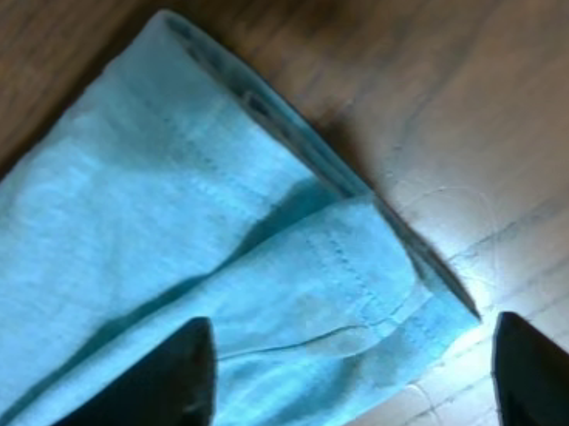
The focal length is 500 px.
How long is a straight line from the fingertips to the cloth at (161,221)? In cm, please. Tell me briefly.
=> The distance from the fingertips to the cloth at (161,221) is 8.4 centimetres.
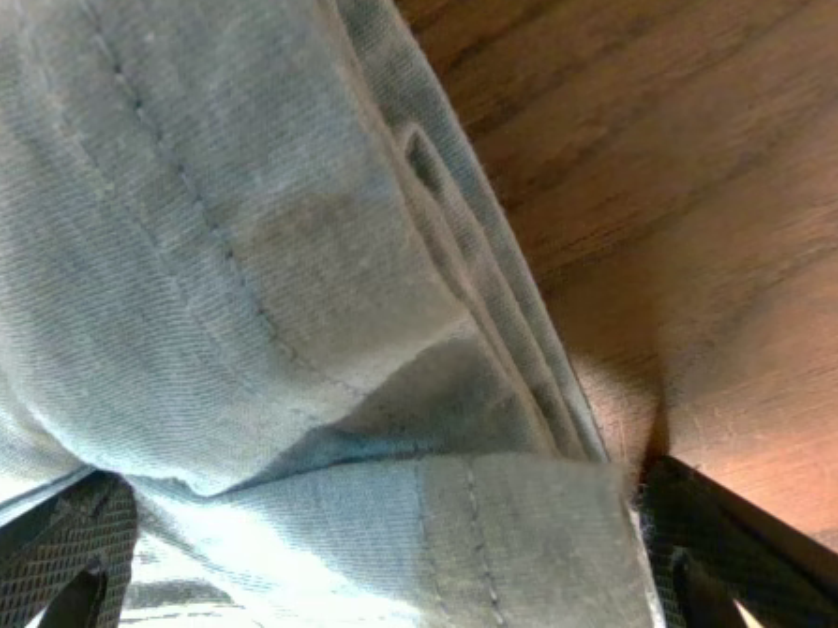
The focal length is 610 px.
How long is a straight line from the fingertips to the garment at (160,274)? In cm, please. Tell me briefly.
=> The distance from the fingertips to the garment at (160,274) is 5.1 centimetres.
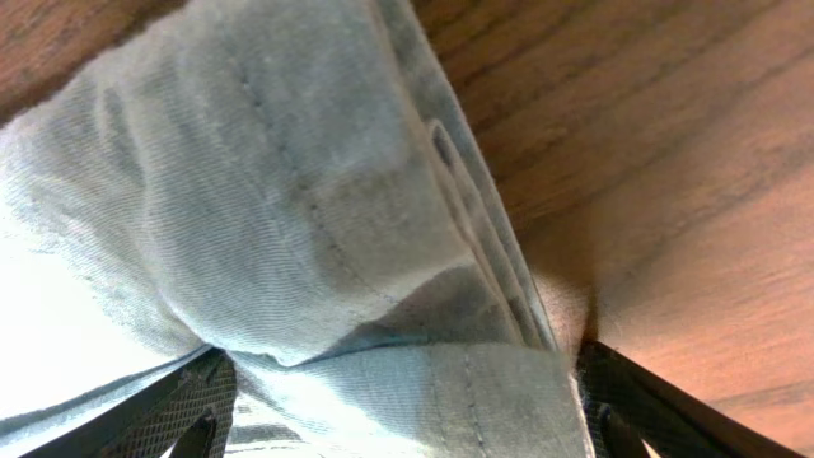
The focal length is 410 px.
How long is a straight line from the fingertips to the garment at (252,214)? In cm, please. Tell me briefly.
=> The distance from the fingertips to the garment at (252,214) is 5.1 centimetres.
